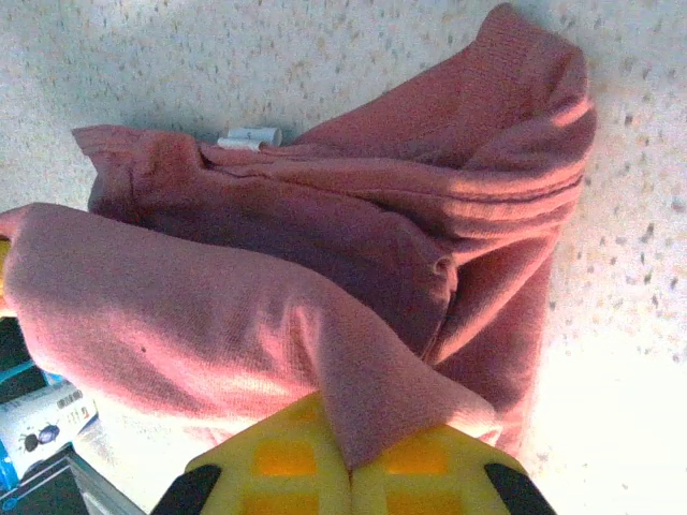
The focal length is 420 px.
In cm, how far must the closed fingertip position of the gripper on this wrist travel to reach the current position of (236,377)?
3.2

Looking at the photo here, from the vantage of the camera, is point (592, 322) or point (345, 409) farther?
point (592, 322)

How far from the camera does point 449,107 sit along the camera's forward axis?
14.1 centimetres

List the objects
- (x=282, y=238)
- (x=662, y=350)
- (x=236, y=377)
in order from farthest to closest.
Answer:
(x=282, y=238), (x=662, y=350), (x=236, y=377)

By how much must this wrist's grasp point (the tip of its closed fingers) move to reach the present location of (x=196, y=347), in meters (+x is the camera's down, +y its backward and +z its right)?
(-0.012, -0.016, -0.040)

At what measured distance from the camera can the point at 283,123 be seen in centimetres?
18.8

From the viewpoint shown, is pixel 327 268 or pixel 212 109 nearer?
pixel 327 268

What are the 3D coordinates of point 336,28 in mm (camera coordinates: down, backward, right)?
(-88, -158, -3)

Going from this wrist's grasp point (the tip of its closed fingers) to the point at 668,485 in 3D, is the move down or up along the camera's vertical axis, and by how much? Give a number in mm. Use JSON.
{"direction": "down", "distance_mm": 42}

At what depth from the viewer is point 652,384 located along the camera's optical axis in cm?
13.5

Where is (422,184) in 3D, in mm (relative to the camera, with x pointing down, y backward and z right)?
(-25, -136, 25)

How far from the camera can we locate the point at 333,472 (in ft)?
0.203

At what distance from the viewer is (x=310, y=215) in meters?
0.168

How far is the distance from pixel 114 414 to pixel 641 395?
0.509 metres

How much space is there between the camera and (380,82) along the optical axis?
6.10 inches

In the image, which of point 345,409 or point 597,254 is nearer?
point 345,409

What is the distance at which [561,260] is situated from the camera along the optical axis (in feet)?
0.455

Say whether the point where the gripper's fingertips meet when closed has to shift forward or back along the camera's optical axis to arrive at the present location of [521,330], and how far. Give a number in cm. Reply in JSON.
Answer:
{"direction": "forward", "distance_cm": 5.0}

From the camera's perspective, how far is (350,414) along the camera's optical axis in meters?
0.079

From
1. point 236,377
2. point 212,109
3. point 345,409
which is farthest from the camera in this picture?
point 212,109

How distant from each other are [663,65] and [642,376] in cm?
9.4

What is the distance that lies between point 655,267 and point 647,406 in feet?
0.161

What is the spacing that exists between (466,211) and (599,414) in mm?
90

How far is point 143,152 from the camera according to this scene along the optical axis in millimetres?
206

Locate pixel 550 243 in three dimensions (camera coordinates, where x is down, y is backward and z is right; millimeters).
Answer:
(-6, -132, 65)

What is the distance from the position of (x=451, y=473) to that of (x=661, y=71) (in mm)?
115

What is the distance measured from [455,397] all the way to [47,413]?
529mm
